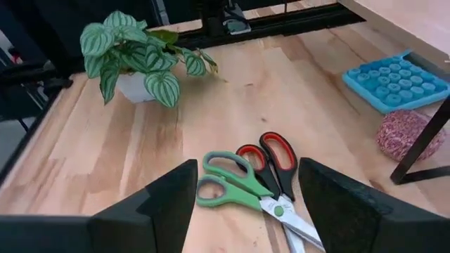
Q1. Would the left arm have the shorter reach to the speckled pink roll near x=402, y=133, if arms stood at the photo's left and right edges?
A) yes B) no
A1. B) no

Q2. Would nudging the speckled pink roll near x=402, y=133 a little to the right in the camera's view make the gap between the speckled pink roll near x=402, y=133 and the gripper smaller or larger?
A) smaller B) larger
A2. B) larger

